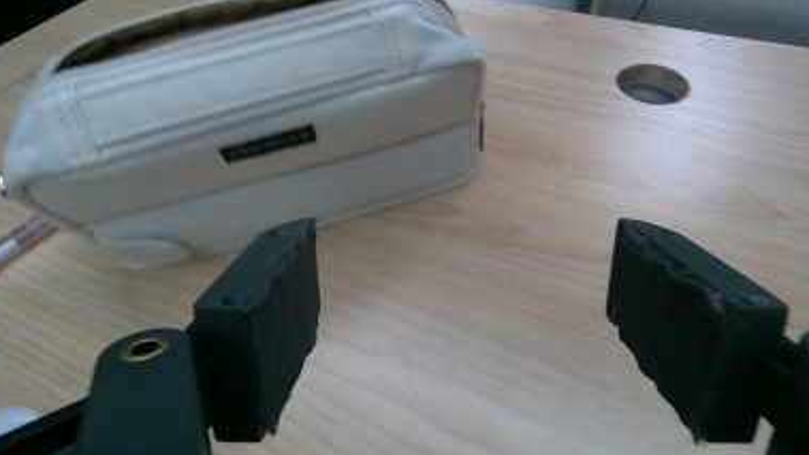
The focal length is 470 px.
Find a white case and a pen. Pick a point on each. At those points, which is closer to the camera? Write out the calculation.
White case: pixel (255, 110), depth ≈ 19.1 cm
Pen: pixel (35, 229), depth ≈ 27.0 cm
Depths: 19.1 < 27.0
Closer: white case
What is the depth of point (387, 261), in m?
0.248
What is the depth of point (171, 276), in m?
0.250
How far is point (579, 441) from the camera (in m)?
0.187
